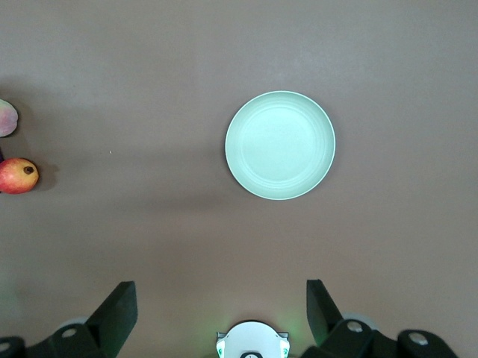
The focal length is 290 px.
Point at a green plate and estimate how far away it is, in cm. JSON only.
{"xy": [281, 137], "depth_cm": 60.4}
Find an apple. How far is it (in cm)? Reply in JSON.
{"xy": [19, 173], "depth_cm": 59.3}
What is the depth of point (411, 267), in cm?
67.4
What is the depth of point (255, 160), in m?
0.617
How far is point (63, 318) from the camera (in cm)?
75.1
